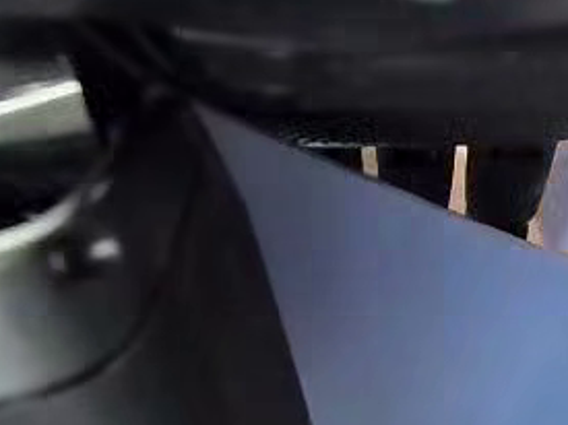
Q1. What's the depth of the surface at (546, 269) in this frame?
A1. About 11.7 cm.

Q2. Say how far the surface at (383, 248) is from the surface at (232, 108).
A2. I'd say 3.6 cm.

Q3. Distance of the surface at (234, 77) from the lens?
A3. It's about 6.8 cm away.

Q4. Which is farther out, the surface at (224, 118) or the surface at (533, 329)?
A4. The surface at (533, 329) is further.

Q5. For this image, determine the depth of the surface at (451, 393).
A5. Around 11.3 cm.

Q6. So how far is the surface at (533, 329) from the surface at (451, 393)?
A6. Best guess: 2.1 cm.

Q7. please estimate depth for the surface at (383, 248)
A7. 10.0 cm or so.

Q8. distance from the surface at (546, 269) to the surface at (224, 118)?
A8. Somewhere around 7.0 cm.

